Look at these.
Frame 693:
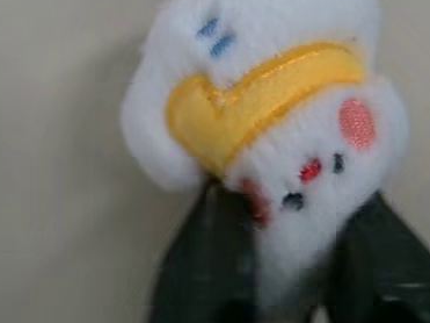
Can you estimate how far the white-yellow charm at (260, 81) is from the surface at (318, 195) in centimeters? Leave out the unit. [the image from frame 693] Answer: 2.1
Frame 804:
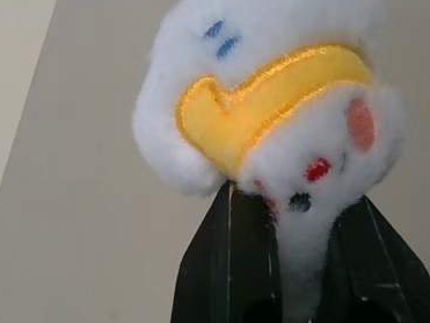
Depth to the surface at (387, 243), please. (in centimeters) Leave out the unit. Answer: 6.7
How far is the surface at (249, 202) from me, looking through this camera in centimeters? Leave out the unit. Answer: 7.2
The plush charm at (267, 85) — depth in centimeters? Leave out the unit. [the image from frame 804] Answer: 7.0
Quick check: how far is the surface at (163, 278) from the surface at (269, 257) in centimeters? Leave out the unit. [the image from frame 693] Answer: 1.8
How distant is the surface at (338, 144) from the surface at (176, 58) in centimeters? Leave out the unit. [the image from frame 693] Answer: 3.3
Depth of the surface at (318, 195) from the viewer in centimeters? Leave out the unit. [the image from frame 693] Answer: 7.1
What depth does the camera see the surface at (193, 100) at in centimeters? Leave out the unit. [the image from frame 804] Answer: 8.0
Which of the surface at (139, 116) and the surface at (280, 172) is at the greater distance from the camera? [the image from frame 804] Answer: surface at (139, 116)
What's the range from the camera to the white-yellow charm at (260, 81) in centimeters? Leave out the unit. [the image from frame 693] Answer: 7.6
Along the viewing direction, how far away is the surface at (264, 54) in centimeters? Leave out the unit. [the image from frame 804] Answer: 7.1
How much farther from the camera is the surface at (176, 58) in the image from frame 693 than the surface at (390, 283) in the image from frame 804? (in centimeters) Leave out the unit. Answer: 2.2
